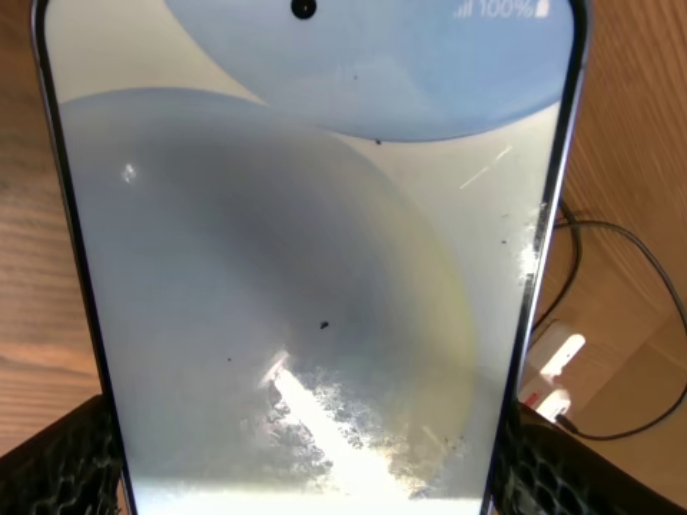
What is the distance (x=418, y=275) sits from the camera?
76mm

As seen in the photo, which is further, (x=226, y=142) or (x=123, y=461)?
(x=123, y=461)

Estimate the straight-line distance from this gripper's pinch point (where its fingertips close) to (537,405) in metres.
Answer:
0.474

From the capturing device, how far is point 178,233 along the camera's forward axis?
0.072 metres

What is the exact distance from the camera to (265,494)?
9.4 centimetres

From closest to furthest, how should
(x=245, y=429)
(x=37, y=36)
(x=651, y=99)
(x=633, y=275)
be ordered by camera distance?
(x=37, y=36) < (x=245, y=429) < (x=651, y=99) < (x=633, y=275)

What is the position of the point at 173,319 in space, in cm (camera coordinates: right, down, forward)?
(-2.9, 1.1, 7.8)

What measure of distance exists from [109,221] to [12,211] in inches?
4.93

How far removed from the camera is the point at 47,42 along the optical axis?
0.204 ft

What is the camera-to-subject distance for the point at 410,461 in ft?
0.297

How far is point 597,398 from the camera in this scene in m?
0.837

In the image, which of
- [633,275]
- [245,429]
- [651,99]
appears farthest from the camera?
[633,275]

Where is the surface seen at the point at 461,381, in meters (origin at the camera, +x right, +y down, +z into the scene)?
(0.021, 0.022, 0.083)

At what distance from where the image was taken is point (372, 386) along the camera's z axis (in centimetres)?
8.4

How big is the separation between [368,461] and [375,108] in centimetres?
6.6

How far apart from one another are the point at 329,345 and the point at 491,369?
28 mm

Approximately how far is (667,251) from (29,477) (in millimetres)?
703

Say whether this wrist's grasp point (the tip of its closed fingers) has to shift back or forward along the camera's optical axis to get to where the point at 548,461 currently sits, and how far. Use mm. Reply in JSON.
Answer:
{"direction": "back", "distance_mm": 19}

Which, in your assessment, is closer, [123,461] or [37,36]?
[37,36]

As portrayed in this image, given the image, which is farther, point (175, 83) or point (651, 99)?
point (651, 99)

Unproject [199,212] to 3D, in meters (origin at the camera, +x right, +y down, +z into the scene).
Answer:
(-0.022, -0.007, 0.071)

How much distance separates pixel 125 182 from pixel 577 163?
36.9cm

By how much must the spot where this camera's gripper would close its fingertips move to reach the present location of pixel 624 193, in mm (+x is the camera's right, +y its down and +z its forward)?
(265, -93, 346)

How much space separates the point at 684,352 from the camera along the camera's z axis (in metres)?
0.778

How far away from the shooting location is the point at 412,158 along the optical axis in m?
0.069

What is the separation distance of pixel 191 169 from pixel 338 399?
0.157 feet

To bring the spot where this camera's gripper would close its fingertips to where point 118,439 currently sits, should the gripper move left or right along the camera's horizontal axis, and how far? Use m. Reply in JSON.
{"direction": "left", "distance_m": 0.036}
